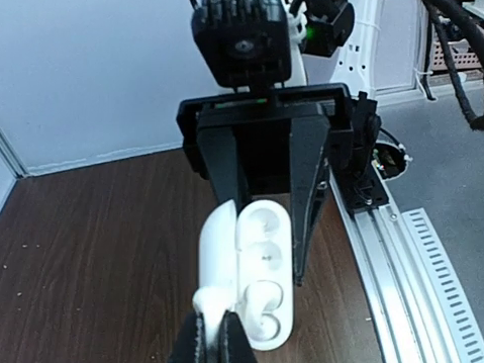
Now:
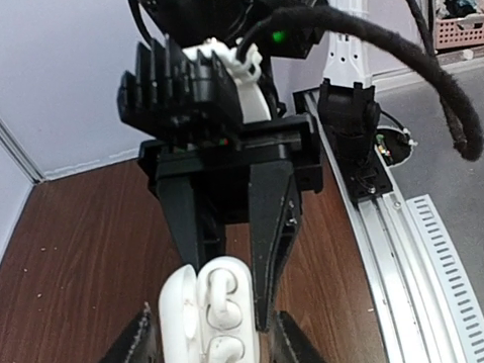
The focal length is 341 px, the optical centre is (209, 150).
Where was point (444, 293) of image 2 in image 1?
[440, 304]
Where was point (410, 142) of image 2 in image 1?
[405, 157]
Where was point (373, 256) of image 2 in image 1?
[369, 266]
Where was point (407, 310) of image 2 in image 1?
[404, 320]
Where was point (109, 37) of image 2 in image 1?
[110, 33]
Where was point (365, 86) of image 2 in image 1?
[369, 97]
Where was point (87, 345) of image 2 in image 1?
[70, 348]
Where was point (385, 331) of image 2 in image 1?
[383, 339]
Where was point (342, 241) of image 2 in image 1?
[338, 250]
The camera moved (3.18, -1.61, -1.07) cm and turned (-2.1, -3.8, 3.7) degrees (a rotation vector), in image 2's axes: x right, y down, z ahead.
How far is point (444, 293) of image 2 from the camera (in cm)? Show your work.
Same point in image 1: (440, 304)
Lens distortion: too large to triangulate
Depth ≈ 32.6 cm
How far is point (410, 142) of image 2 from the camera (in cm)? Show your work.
Same point in image 1: (405, 157)
Lens distortion: too large to triangulate
Depth ≈ 51.0 cm
